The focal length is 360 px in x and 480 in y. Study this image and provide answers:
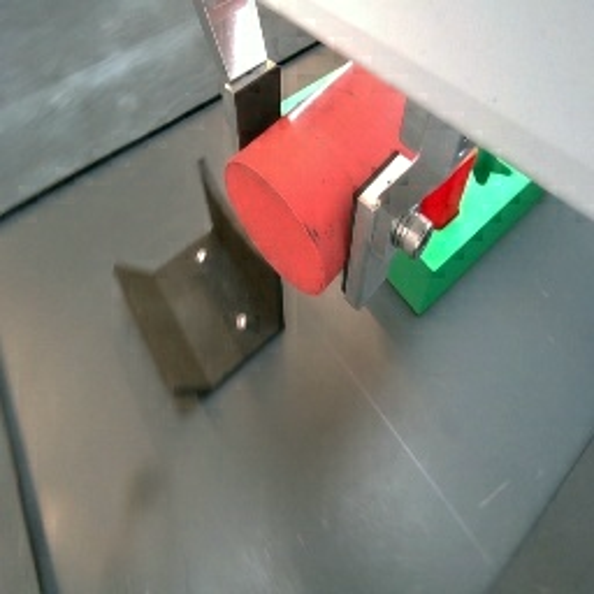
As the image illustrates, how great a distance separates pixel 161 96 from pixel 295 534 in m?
0.424

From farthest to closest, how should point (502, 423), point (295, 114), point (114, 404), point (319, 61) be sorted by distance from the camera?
1. point (319, 61)
2. point (114, 404)
3. point (502, 423)
4. point (295, 114)

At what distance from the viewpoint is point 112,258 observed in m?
0.381

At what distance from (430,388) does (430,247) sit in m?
0.089

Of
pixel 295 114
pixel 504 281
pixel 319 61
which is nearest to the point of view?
pixel 295 114

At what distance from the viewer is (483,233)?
0.326 meters

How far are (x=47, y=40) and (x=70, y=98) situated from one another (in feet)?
0.172

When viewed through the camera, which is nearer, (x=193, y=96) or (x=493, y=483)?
(x=493, y=483)

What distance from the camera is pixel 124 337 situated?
1.105 ft

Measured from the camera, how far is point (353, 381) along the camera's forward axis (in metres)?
0.308

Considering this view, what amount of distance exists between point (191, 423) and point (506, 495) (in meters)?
0.244

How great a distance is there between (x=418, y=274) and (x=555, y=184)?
26.1 cm

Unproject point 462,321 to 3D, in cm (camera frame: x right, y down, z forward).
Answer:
(15.8, 1.7, 32.9)

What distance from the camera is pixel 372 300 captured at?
34.4 centimetres

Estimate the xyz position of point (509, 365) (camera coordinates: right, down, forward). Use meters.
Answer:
(0.188, 0.044, 0.308)

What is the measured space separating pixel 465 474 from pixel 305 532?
0.408 ft

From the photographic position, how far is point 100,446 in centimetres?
29.1

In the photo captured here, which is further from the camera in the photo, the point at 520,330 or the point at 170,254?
the point at 170,254

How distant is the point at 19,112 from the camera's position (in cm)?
41.3

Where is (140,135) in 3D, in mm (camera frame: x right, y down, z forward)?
(-192, -155, 461)

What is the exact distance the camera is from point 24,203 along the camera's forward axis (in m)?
0.420

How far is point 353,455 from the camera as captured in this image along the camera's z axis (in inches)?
11.03

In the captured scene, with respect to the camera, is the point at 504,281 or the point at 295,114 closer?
the point at 295,114
